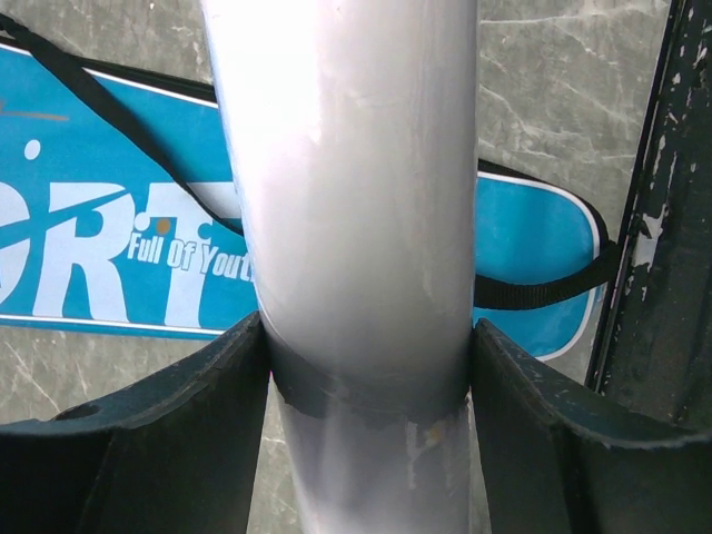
Prompt: Which has the lower depth value, the spot at pixel column 68, row 61 or the tube at column 353, row 167?
Response: The tube at column 353, row 167.

Prompt: For my depth test, please say which of the spot at pixel column 485, row 125 and the spot at pixel column 438, row 199 is the farther object.
Response: Looks like the spot at pixel column 485, row 125.

Prompt: From the camera, how far is the spot at pixel column 442, row 33?
Response: Depth: 8.9 cm.

Prompt: Estimate depth: the spot at pixel column 397, row 428.
Response: Close to 12.3 cm.

Prompt: What distance separates the spot at pixel column 286, row 286 from the camera?
Response: Around 11.1 cm.

